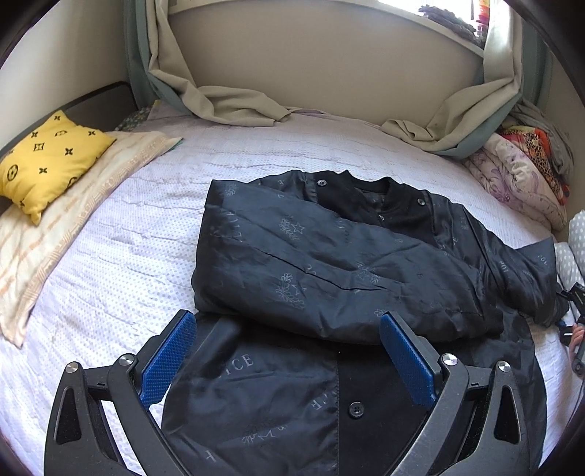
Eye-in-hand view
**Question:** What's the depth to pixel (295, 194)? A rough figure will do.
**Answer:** 0.34 m.

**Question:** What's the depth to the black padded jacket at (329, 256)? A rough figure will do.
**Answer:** 0.25 m.

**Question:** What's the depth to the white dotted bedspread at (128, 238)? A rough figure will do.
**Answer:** 0.31 m.

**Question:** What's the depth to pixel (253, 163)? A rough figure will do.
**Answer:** 0.46 m.

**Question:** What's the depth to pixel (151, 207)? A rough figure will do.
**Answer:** 0.36 m.

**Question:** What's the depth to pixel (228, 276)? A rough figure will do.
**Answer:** 0.20 m.

